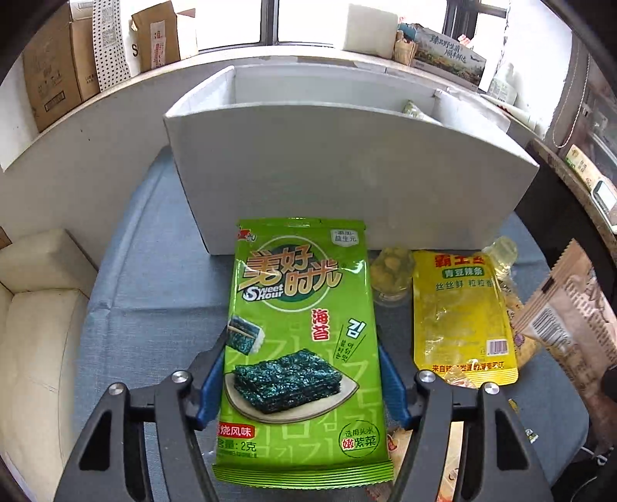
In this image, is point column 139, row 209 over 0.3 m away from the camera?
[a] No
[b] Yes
a
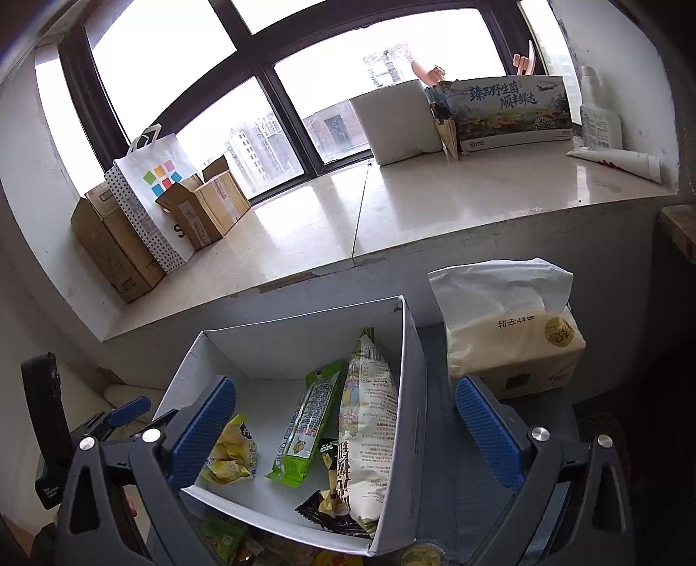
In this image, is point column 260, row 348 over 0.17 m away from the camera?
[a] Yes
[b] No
a
